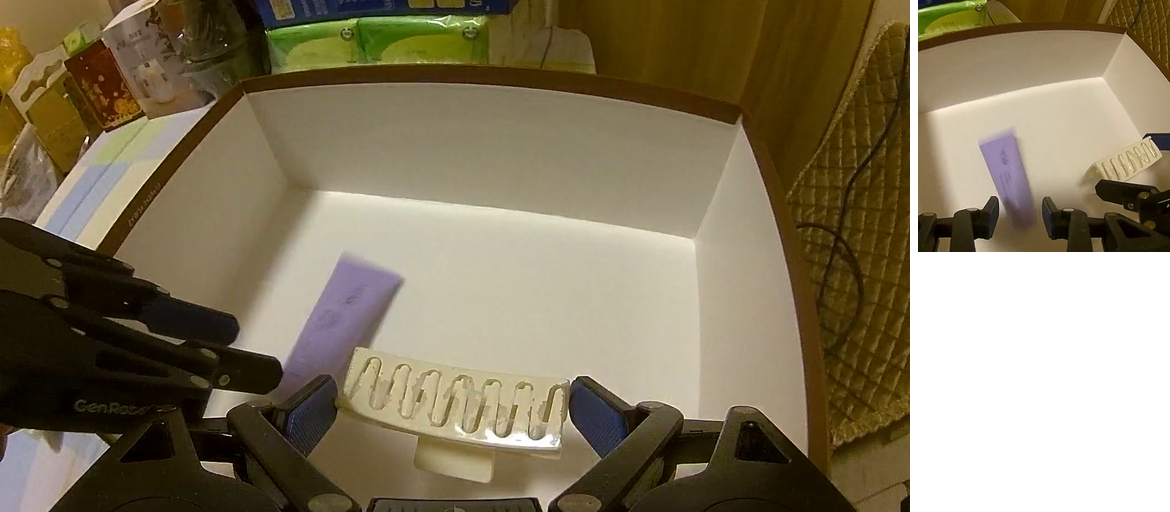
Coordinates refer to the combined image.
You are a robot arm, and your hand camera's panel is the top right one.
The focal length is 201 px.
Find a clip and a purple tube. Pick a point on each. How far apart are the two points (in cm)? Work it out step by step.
Clip: pixel (1125, 160), depth ≈ 16.5 cm
Purple tube: pixel (1009, 175), depth ≈ 21.7 cm
Offset across the image ≈ 10.8 cm
Depth offset = 21.7 - 16.5 = 5.2 cm
Distance = √(offset across the image² + depth offset²) = √(10.8² + 5.2²) = 12.0 cm
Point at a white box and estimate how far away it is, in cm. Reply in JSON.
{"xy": [998, 70], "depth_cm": 24.1}
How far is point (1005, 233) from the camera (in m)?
0.21
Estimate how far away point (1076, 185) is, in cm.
24.3
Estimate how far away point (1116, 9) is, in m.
0.51
